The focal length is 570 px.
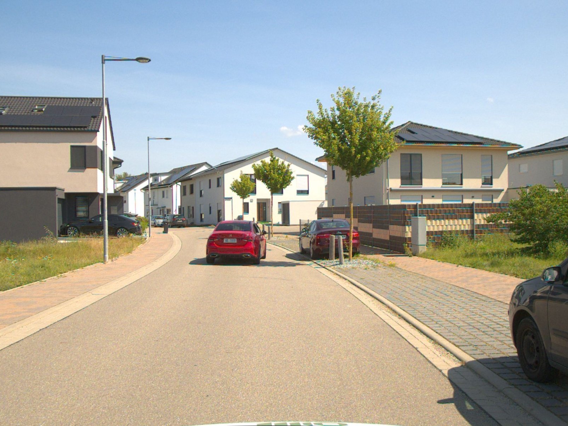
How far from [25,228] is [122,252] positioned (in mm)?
12664

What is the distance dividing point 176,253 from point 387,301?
1474 centimetres

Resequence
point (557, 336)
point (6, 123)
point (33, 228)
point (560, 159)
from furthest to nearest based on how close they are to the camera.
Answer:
point (560, 159)
point (6, 123)
point (33, 228)
point (557, 336)

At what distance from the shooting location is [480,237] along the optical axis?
2275 cm

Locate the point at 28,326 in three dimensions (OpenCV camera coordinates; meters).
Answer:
(-3.54, 1.50, 7.86)

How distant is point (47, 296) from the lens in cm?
1052

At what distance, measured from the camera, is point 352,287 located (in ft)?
43.0

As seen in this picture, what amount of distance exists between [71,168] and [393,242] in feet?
70.7

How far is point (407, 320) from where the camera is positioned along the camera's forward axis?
880 cm

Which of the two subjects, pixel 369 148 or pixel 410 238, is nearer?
pixel 369 148

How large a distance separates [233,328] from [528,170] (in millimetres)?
48595

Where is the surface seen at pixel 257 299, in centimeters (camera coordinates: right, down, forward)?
(-50, 157, 1087)

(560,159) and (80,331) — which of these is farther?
(560,159)

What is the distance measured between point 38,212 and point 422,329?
2927 cm

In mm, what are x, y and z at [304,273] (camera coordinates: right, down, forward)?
(572, 1633, 16178)

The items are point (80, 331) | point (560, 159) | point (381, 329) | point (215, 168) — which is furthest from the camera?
point (215, 168)

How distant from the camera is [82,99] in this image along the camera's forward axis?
40008mm

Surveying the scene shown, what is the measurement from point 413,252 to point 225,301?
1265cm

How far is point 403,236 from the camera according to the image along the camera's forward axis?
22498 mm

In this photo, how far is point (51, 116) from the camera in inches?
1439

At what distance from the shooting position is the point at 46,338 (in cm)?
714

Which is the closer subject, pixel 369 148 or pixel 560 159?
pixel 369 148

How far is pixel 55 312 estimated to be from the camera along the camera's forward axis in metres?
8.90
